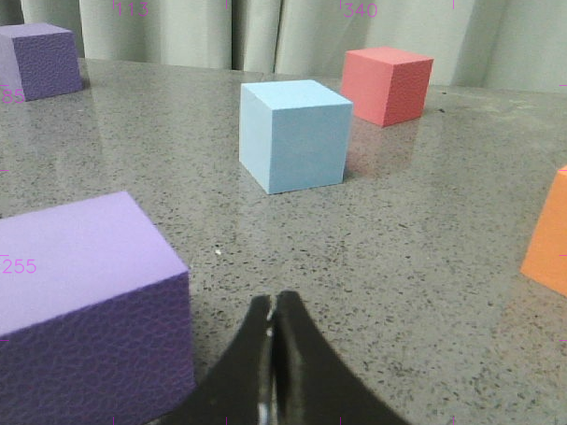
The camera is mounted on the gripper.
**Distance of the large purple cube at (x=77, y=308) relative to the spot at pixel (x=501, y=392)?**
15.9 centimetres.

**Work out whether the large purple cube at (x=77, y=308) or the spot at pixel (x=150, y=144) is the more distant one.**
The spot at pixel (x=150, y=144).

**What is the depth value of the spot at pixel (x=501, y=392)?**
18.4 centimetres.

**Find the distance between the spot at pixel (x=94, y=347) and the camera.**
13.7 centimetres.

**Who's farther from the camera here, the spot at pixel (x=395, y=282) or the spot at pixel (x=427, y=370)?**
The spot at pixel (x=395, y=282).

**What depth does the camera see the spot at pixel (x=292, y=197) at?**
31.4 centimetres.

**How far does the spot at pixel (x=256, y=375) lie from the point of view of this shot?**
7.9 centimetres.

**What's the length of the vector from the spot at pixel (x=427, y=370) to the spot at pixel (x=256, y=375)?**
13.4 centimetres.

